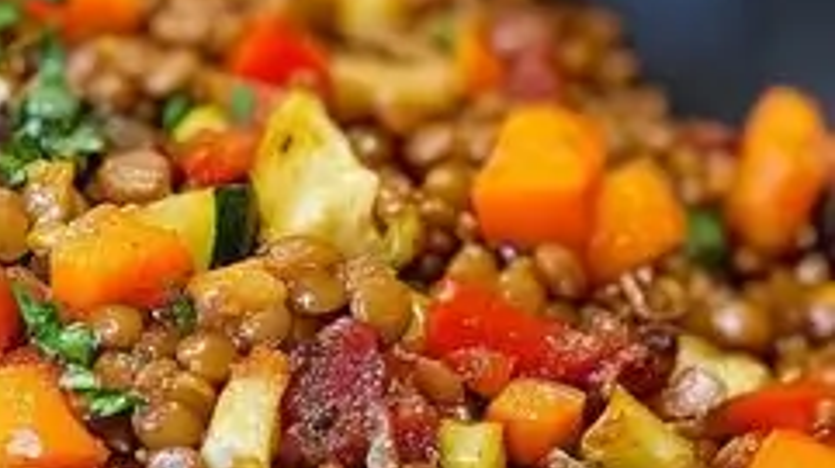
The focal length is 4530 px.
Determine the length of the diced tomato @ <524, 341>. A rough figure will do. around 3cm
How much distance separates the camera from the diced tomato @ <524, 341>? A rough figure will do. around 56cm
